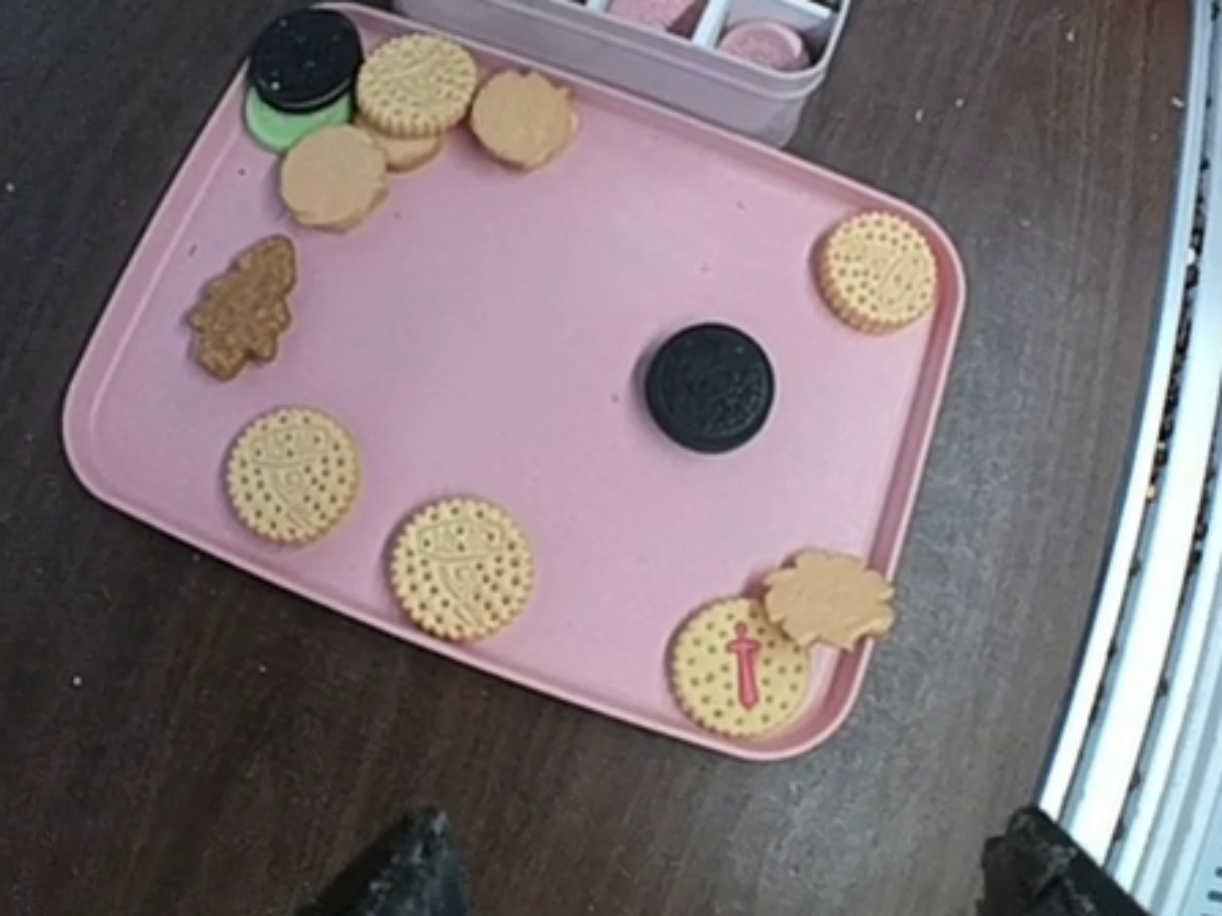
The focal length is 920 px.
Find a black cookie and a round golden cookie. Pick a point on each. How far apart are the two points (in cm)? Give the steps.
Black cookie: pixel (706, 384), depth ≈ 32.5 cm
Round golden cookie: pixel (463, 559), depth ≈ 29.6 cm
Gap in the image plane ≈ 10.0 cm
Depth gap = 32.5 - 29.6 = 2.9 cm
Total distance = √(gap in the image plane² + depth gap²) = √(10.0² + 2.9²) = 10.4 cm
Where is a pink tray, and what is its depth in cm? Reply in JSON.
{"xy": [477, 329], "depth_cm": 32.6}
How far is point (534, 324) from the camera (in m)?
0.331
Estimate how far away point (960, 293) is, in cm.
35.4
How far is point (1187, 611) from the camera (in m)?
0.353
